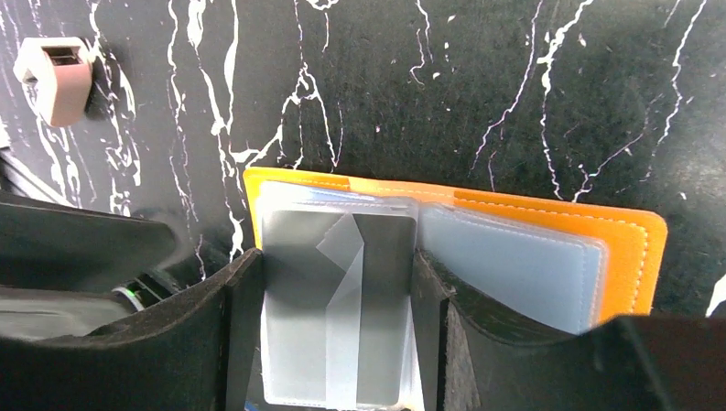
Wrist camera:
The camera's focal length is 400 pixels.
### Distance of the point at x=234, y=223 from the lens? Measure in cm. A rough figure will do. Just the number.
22

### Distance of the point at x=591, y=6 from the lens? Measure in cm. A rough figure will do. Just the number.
10

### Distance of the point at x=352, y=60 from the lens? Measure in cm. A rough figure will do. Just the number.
14

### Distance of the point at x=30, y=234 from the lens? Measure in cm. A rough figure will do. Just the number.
16

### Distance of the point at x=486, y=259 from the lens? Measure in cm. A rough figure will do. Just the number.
12

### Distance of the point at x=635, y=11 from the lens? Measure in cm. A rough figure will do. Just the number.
9

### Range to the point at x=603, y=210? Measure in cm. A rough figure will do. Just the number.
11

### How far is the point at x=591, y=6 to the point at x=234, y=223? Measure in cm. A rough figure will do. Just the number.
19

